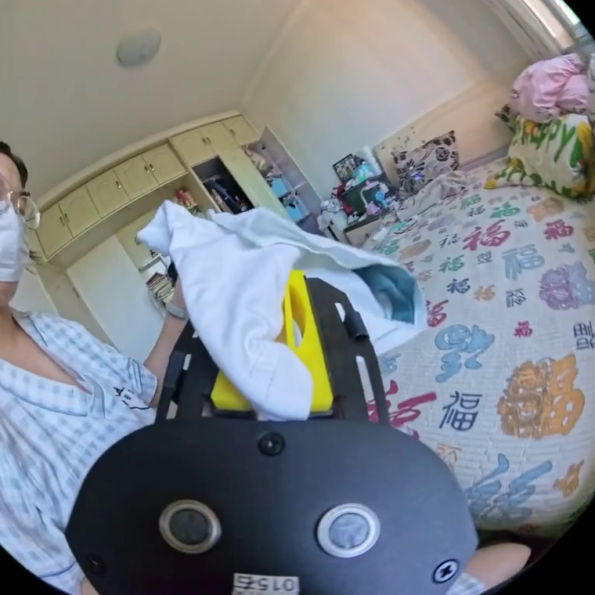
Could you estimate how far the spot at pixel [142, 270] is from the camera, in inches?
89.5in
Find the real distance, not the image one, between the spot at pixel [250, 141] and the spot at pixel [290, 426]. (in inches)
127.3in
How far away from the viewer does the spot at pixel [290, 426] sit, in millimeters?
51mm
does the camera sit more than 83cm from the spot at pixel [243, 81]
yes
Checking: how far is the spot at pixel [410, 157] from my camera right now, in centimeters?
143.9cm
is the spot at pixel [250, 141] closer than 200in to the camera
yes
